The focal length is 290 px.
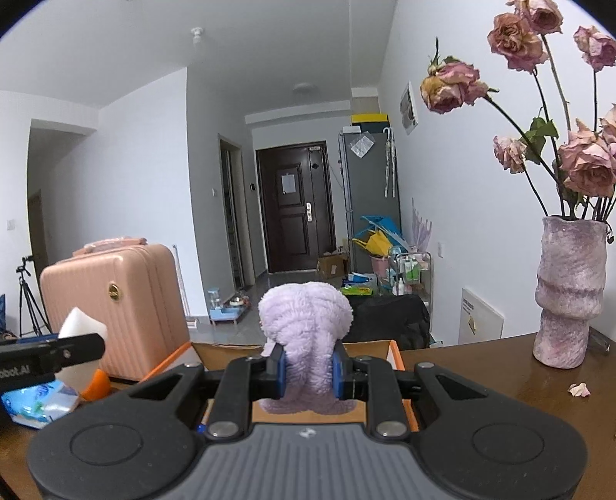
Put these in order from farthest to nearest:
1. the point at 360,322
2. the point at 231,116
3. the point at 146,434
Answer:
1. the point at 231,116
2. the point at 360,322
3. the point at 146,434

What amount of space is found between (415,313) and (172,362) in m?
0.92

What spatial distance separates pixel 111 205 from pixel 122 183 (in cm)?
29.2

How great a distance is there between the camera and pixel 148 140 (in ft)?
7.81

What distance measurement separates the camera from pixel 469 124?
3.150 feet

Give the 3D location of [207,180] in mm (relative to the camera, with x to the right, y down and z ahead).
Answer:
(-1104, -1053, 2846)

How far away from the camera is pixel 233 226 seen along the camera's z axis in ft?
12.07

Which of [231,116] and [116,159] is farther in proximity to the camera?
[231,116]

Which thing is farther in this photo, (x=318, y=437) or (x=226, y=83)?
(x=226, y=83)

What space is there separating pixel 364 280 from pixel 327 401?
2752 millimetres

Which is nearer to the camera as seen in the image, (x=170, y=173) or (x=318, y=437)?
(x=318, y=437)

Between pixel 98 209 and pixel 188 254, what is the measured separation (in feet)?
4.59

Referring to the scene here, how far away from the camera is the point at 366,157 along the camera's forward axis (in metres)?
2.68

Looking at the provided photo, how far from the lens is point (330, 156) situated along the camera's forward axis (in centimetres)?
432.3

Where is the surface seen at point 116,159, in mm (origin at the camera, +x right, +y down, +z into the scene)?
(-2137, -1316, 2456)

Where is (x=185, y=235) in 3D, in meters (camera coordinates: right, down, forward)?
(-1.203, -0.408, 2.597)

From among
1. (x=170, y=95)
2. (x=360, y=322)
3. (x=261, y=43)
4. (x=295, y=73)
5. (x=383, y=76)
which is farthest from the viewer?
(x=295, y=73)

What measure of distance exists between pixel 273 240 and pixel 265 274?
1.930 ft

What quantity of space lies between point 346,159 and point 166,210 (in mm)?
1874

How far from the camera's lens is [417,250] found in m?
2.12

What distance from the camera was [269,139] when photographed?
14.219 feet

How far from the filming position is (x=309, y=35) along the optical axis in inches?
76.66

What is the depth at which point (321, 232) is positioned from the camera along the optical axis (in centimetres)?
469.4
